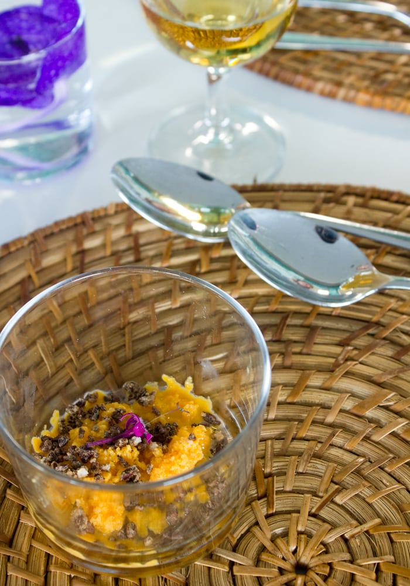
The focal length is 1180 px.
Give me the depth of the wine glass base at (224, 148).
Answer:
525 mm
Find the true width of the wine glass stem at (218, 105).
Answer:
10 mm
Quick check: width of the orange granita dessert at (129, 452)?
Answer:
58 mm
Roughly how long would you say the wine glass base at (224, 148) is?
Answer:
59 mm
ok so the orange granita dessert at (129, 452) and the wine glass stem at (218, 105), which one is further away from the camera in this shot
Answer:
the wine glass stem
